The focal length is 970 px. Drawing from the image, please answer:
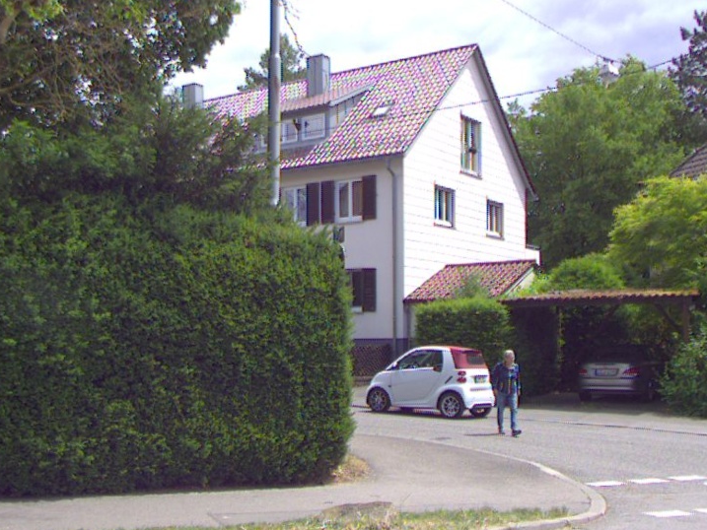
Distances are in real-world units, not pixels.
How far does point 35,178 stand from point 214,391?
3179 mm

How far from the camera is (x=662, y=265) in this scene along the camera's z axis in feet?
88.0

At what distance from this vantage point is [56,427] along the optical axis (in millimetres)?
10263

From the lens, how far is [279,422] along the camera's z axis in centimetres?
1137

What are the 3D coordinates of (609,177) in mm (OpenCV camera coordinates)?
(13271, -4312, 53777)

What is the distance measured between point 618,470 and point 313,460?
4.43 meters

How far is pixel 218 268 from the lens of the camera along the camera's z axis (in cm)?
1130

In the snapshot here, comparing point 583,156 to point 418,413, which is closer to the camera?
point 418,413

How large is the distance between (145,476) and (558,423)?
10.6 m

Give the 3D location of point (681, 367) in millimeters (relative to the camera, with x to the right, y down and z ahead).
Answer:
(7316, 2288, 22920)

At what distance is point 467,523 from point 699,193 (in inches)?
772

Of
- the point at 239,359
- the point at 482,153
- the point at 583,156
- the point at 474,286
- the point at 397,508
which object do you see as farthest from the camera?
the point at 583,156

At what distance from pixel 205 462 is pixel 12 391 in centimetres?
233

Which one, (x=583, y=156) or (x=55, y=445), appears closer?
(x=55, y=445)

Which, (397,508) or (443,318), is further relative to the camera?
(443,318)

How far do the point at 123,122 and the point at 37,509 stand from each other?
15.2 ft

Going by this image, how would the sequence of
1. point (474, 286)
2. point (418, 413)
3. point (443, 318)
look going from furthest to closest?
point (474, 286), point (443, 318), point (418, 413)

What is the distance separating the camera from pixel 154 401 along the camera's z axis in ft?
35.4

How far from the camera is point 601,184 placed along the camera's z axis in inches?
2060

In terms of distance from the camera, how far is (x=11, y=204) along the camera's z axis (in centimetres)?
1060

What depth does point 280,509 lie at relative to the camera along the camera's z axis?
9.46 metres

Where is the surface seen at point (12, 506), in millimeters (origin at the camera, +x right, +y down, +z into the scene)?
(-3368, 2285, 9132)

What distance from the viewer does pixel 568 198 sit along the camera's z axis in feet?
171
